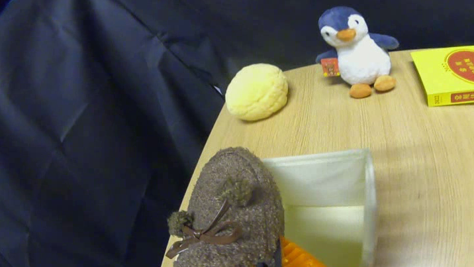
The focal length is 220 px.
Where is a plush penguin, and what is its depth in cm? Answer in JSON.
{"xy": [361, 48], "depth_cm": 35.7}
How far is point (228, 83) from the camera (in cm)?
92.9
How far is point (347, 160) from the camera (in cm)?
19.8
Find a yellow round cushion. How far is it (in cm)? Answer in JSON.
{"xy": [255, 93], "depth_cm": 46.1}
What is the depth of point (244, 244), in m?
0.113
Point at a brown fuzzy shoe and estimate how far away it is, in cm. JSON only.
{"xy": [229, 225], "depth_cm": 12.2}
